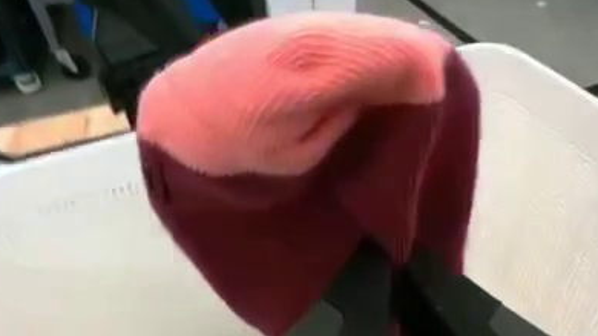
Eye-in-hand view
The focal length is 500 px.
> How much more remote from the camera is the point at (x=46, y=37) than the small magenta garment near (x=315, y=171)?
219.7 centimeters
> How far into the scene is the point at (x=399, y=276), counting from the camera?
9.0 centimeters
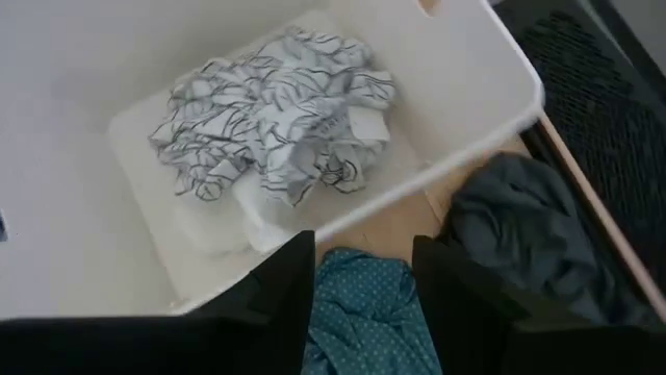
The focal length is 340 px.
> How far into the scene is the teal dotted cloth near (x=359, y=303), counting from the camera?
36.6 centimeters
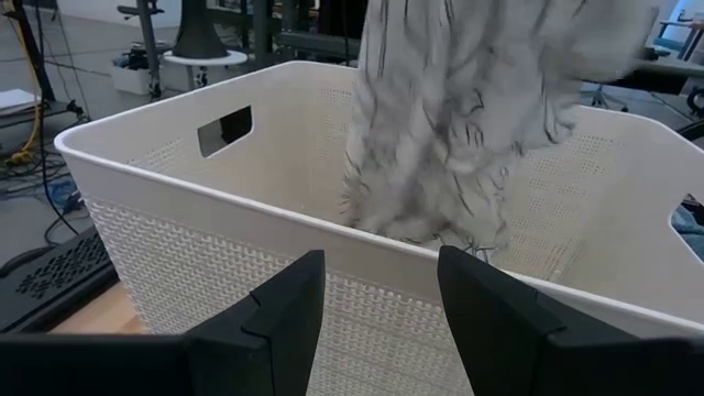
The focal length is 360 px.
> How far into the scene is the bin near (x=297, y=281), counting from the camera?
7.8 centimeters
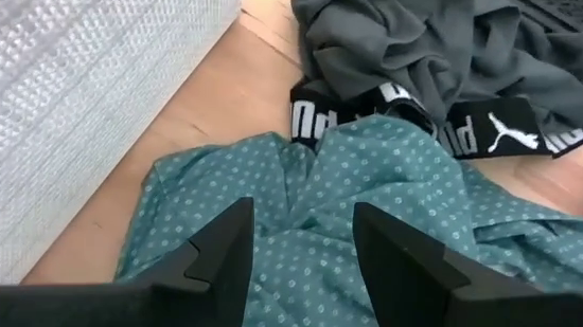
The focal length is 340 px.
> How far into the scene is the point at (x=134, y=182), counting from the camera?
22.4 centimeters
